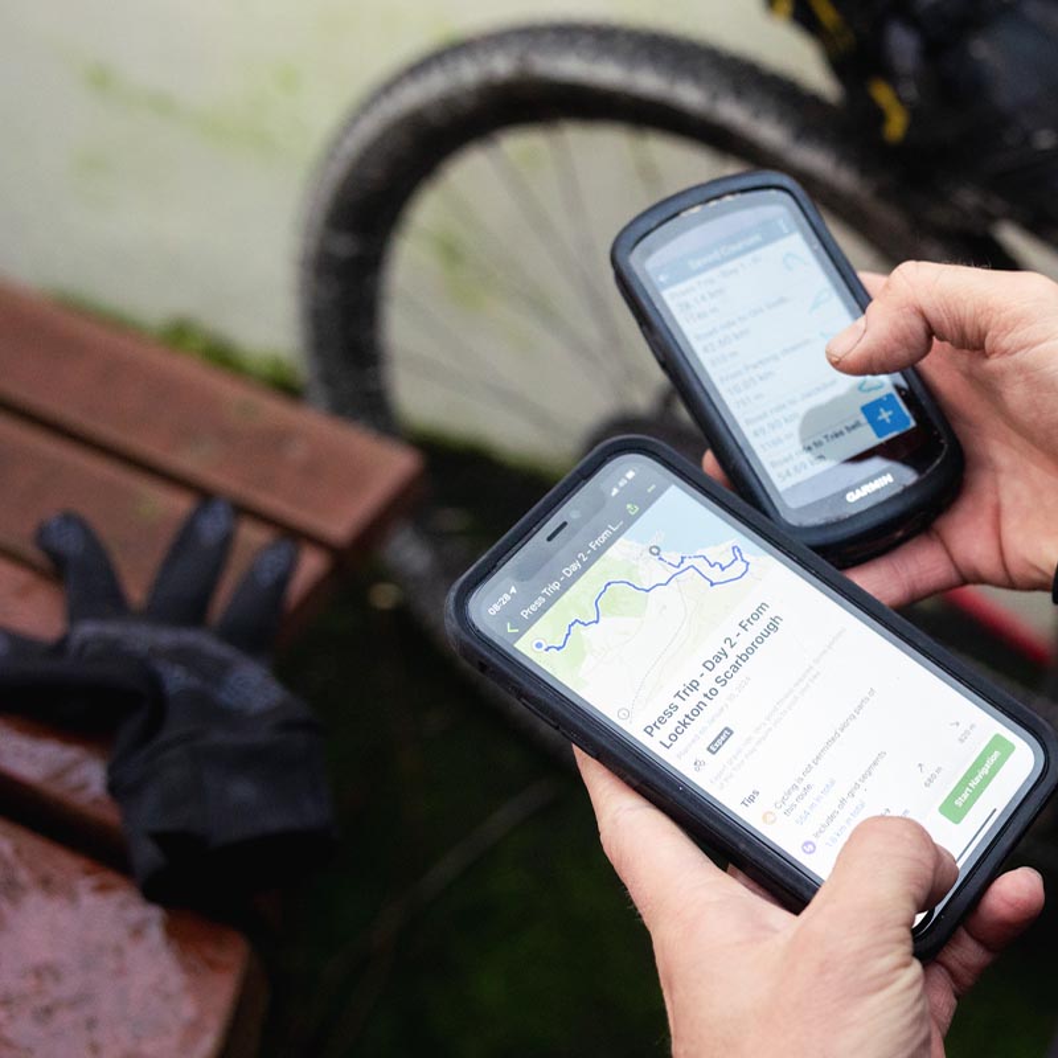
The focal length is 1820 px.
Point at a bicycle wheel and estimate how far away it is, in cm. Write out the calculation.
Location: (529, 247)
Edge pixels: (324, 405), (776, 77)
Apparent span = √((776 - 324)² + (405 - 77)²) = 558 px
True span ≈ 42.0 cm
Distance = focal length · true span / apparent span = 1820 · 42.0 / 558 = 137.0 cm
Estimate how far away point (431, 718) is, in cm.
145.0
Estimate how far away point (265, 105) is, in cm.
147.2
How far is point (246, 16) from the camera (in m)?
1.42
